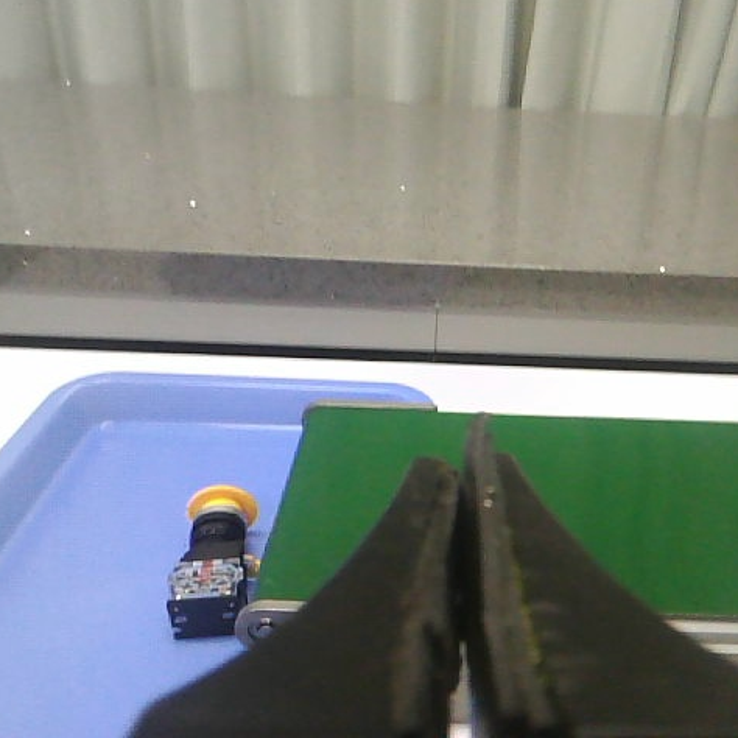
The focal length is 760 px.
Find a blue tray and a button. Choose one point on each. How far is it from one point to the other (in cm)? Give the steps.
Blue tray: at (70, 506), depth ≈ 46.3 cm
Button: at (214, 556), depth ≈ 39.9 cm
Offset in the image plane ≈ 10.7 cm
Depth offset = 46.3 − 39.9 = 6.4 cm
Straight-line distance = √(offset in the image plane² + depth offset²) = √(10.7² + 6.4²) = 12.5 cm
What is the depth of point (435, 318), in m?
0.621
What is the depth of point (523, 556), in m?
0.084
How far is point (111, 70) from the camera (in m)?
1.077
